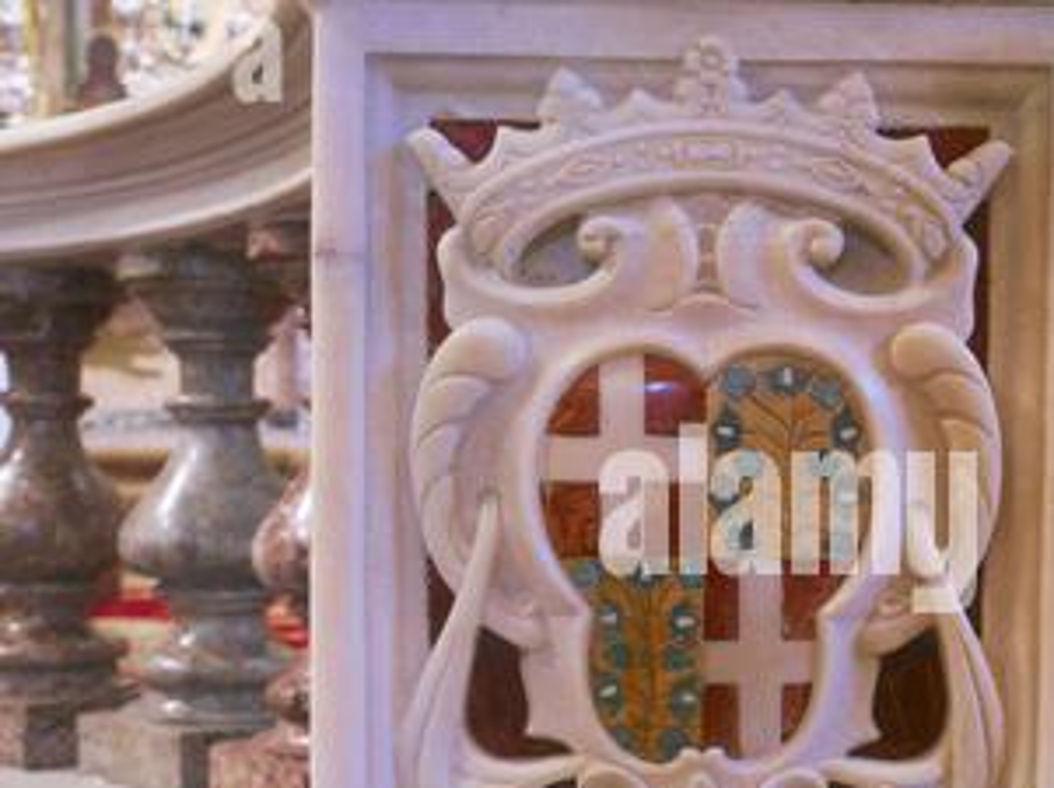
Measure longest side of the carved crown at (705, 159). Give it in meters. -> 0.344 meters.
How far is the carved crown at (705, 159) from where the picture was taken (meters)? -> It's about 1.581 meters away.
